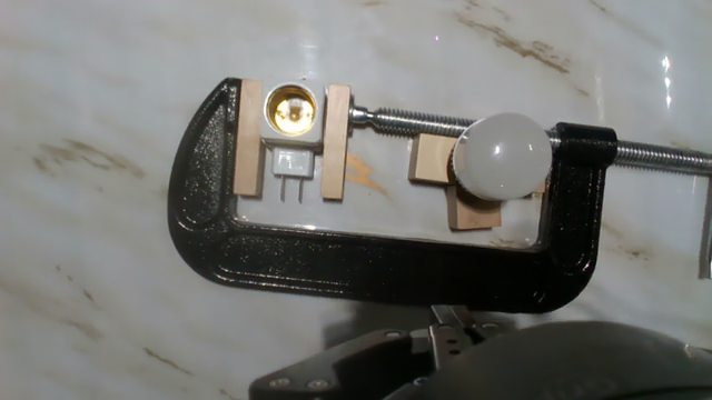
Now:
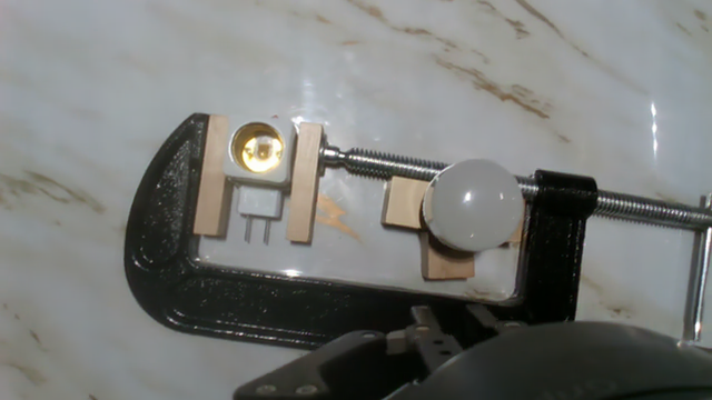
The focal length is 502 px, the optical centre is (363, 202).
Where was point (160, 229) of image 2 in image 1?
[201, 191]
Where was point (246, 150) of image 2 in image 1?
[278, 113]
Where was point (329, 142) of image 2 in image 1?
[356, 103]
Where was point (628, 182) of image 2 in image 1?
[645, 132]
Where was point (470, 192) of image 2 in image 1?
[499, 145]
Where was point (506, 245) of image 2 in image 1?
[530, 195]
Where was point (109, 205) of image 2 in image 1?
[149, 169]
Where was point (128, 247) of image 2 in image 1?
[171, 209]
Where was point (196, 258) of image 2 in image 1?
[235, 217]
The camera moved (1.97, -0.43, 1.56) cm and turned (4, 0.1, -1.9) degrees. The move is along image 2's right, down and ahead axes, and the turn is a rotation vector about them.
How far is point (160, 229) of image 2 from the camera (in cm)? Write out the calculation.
Same point in image 1: (201, 191)
Lens distortion: small
Without the rotation = (201, 191) rotated by (-4, -0.1, 1.9) degrees = (200, 221)
Parallax in x = 200 - 160 = 40 px
Pixels from centre = 200 - 363 = -163 px
Depth = (focal length · move right - pixels from centre · move ahead) / parallax = (502 · 1.97 - (-163) · 1.56) / 40 = (988.94 - (-254.28)) / 40 = 1243.22 / 40 = 31.1 cm
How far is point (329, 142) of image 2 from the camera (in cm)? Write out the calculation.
Same point in image 1: (356, 103)
Lens distortion: small
Without the rotation = (356, 103) rotated by (-4, -0.1, 1.9) degrees = (358, 139)
Parallax in x = 358 - 329 = 29 px
Pixels from centre = 358 - 363 = -5 px
Depth = (focal length · move right - pixels from centre · move ahead) / parallax = (502 · 1.97 - (-5) · 1.56) / 29 = (988.94 - (-7.8)) / 29 = 996.74 / 29 = 34.4 cm
